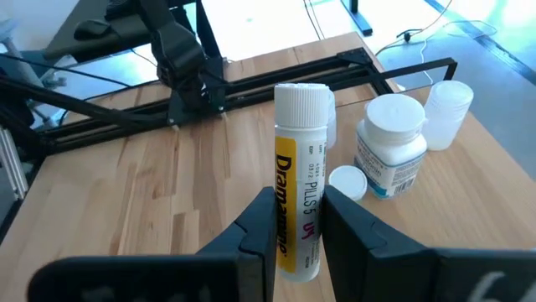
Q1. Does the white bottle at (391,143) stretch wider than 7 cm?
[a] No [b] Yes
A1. [a]

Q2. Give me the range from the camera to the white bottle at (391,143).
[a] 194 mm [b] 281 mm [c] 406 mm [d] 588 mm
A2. [a]

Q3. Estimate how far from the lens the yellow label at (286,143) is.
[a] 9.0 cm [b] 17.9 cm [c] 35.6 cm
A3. [a]

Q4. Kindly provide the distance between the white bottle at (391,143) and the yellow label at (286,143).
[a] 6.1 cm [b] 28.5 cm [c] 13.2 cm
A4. [c]

